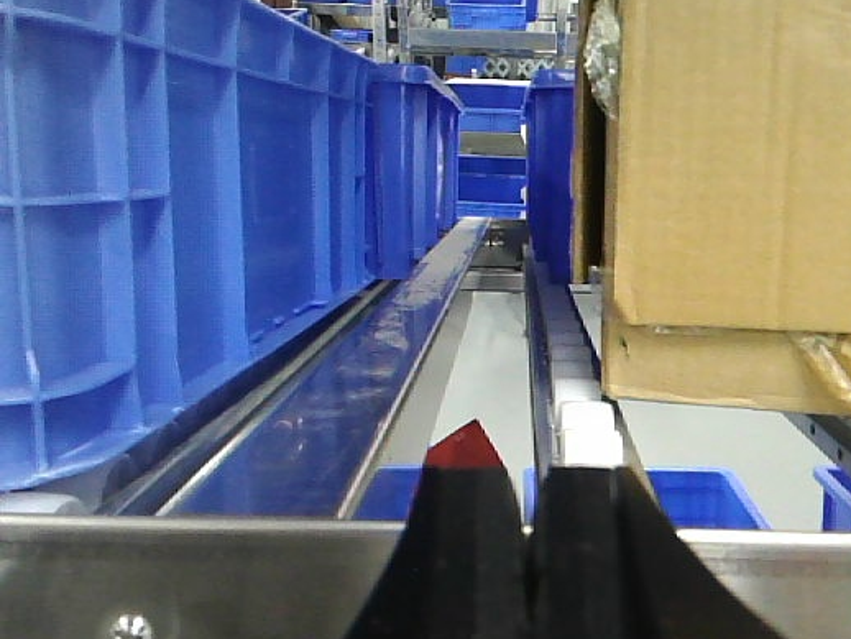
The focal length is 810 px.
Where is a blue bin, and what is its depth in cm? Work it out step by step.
Position in the image: (549, 102)
Endpoints: (548, 265), (550, 69)
Size in the image = sqrt((550 - 548)**2 + (265 - 69)**2) = 196 px
Real size ~ 16.8 cm
Depth = focal length * real size / size in the image = 810 * 16.8 / 196 = 69.4 cm
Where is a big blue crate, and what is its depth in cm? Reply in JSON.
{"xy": [184, 188], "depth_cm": 31.6}
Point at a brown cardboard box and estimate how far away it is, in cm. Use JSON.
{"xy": [827, 143], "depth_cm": 32.0}
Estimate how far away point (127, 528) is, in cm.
18.8
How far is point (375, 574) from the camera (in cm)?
19.0
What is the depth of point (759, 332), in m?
0.349
